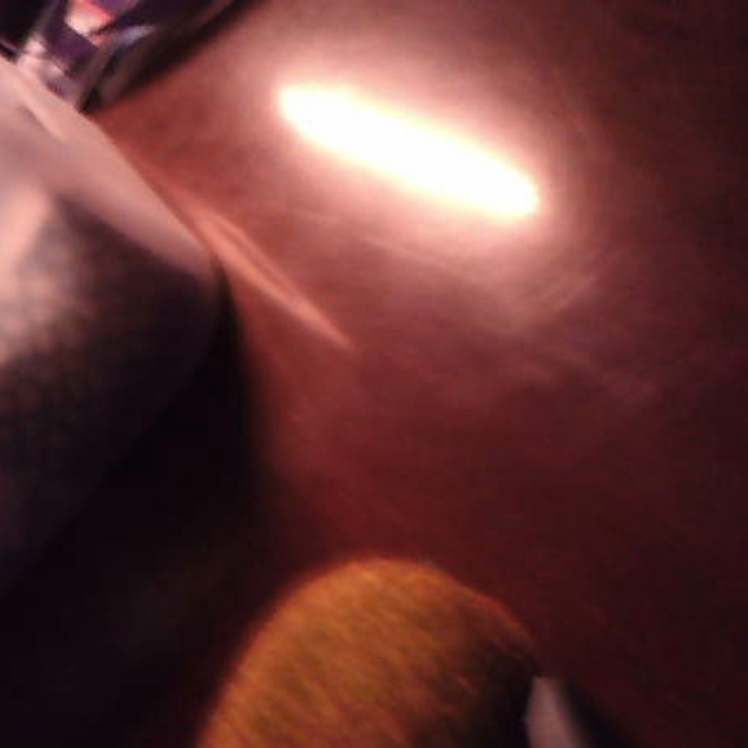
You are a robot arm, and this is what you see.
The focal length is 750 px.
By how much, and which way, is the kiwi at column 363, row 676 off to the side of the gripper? 1.5 centimeters to the right
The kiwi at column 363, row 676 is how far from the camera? 11.4 centimeters
